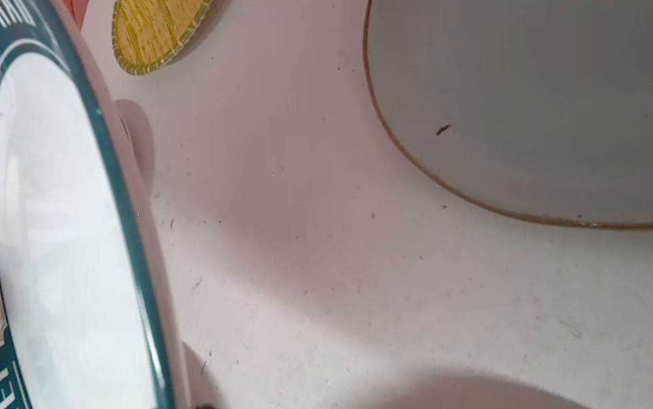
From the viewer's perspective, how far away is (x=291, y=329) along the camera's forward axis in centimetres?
28.9

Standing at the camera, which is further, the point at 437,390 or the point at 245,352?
the point at 245,352

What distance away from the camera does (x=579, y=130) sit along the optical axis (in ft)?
0.758

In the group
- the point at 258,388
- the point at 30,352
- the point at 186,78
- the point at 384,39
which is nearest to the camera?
the point at 30,352

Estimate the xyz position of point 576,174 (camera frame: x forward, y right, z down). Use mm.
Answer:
(229, 96, -13)

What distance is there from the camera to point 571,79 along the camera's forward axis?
9.29 inches

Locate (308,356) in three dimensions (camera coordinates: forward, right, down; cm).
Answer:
(28.1, -1.4, 8.2)

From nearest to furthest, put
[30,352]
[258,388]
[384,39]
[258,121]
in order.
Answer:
[30,352]
[384,39]
[258,388]
[258,121]

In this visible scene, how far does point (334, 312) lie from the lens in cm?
27.7

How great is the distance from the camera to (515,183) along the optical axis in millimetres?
238

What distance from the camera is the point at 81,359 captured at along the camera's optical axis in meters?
0.147

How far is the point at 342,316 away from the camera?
10.79 inches

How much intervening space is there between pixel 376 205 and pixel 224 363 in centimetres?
14.3

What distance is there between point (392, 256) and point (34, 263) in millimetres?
180

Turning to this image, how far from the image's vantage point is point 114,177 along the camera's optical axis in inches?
2.86

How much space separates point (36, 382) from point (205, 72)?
0.893ft

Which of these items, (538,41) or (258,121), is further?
(258,121)

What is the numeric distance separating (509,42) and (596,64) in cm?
3.6

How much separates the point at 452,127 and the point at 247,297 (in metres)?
0.157

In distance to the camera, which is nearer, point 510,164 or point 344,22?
point 510,164

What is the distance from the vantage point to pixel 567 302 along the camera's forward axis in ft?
0.737

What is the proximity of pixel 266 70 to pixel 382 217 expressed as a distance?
0.460 ft

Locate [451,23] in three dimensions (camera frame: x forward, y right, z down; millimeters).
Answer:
(268, 61, -90)
